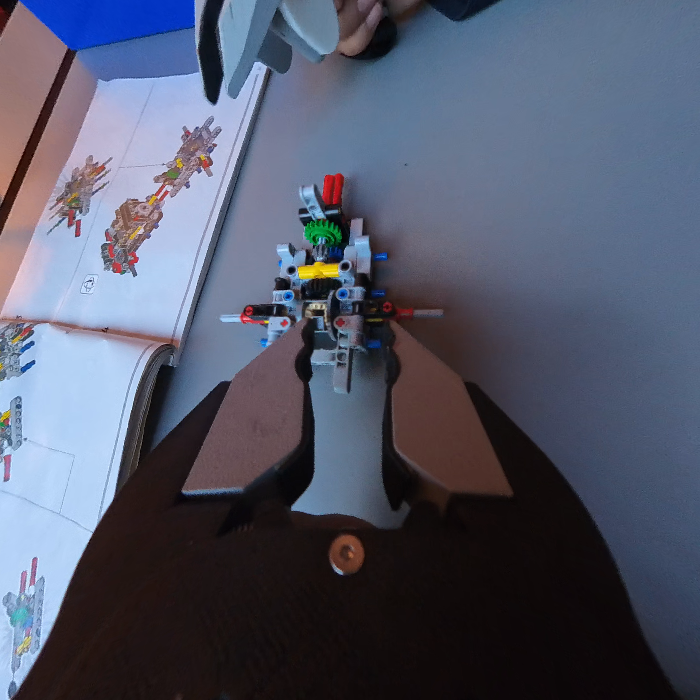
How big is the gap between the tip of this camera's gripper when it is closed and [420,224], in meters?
0.09

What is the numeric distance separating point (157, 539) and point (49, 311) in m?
0.28

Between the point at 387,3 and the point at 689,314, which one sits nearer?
the point at 689,314

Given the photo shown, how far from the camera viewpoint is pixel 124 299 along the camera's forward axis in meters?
0.22

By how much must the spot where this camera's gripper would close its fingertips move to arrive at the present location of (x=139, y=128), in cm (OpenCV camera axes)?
(-19.5, -19.1, 12.1)

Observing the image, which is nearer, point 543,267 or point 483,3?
point 543,267

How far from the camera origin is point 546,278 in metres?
0.16

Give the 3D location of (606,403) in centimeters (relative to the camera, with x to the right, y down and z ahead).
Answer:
(12.2, 2.6, 13.9)

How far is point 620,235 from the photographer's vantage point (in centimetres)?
15.6

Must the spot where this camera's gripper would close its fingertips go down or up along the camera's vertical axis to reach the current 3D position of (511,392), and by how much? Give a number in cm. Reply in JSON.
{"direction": "down", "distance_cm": 3.7}

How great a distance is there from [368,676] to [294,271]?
0.17 meters

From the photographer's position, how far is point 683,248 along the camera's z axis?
5.83 inches

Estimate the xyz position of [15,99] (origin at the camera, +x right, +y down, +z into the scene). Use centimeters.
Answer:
(-40.0, -29.9, 35.1)

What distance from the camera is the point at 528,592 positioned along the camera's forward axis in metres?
0.04

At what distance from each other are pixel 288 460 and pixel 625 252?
0.20 m

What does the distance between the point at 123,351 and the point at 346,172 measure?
0.19 metres

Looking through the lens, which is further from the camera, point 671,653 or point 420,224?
point 420,224

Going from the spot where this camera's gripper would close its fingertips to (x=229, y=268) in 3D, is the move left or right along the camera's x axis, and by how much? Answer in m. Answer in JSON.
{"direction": "left", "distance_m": 0.087}

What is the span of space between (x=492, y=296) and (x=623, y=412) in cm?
8.1

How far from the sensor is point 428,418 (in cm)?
8.1

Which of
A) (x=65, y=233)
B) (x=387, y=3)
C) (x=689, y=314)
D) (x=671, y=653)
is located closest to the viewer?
(x=671, y=653)

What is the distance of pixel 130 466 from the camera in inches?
6.96

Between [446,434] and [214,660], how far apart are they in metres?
0.06

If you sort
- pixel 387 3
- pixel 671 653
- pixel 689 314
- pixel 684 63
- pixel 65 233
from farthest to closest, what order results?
pixel 65 233, pixel 387 3, pixel 684 63, pixel 689 314, pixel 671 653

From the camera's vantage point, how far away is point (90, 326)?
22.3 cm

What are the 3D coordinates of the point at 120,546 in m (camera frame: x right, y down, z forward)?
(-0.042, 0.036, 0.054)

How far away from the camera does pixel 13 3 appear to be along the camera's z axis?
1.37 meters
